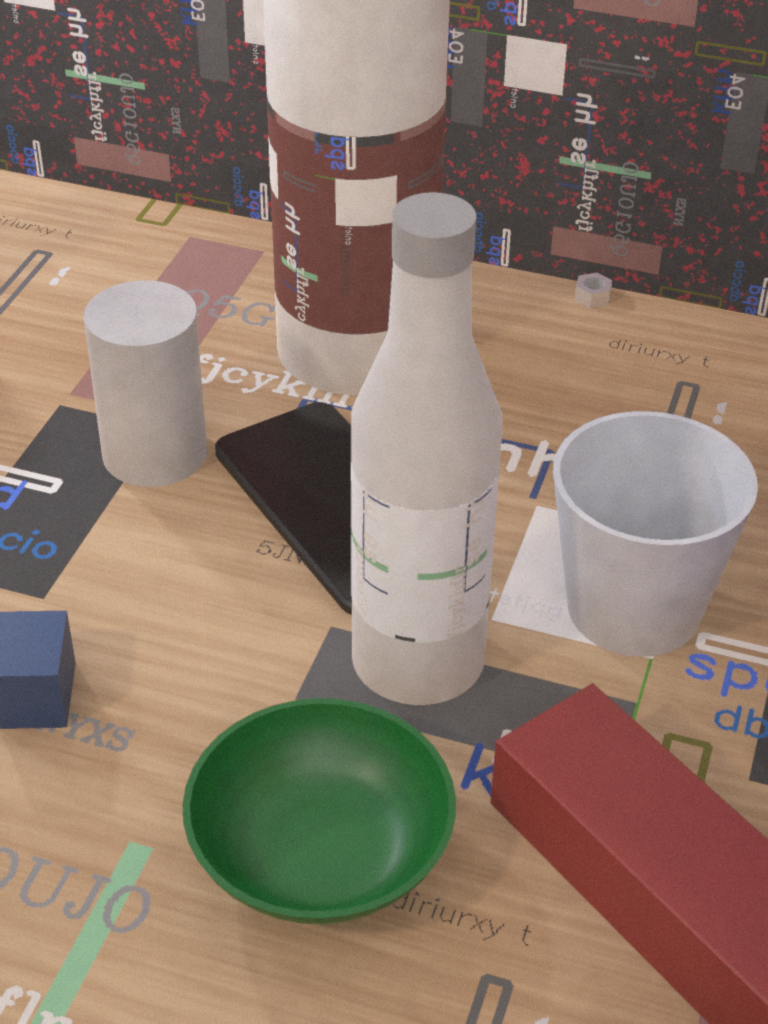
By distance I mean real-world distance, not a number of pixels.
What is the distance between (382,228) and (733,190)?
36.0 centimetres

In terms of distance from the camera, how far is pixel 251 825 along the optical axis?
676mm

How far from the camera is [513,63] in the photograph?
3.556 feet

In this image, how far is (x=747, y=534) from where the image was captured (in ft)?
2.672

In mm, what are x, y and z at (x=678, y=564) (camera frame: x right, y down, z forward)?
(124, 22, 700)

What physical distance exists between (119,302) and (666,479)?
0.273 m

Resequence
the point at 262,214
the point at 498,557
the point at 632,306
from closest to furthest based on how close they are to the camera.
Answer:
the point at 498,557, the point at 632,306, the point at 262,214

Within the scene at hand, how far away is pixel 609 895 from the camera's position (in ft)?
2.095

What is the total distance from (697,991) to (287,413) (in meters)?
0.379

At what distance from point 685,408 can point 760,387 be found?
0.047 meters

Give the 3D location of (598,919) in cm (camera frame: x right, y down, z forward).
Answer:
(8.4, 15.9, 65.0)

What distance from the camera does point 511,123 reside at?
3.650 feet

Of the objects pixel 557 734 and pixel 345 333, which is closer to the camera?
pixel 557 734

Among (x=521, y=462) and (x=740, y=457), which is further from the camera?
(x=521, y=462)

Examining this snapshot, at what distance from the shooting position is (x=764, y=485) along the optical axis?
2.760 feet

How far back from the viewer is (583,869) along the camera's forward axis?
647 millimetres

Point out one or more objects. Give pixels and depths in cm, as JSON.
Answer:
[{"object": "cylinder", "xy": [147, 382], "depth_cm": 79.2}, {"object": "cup", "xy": [648, 500], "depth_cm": 77.5}]

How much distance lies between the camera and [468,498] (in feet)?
2.151
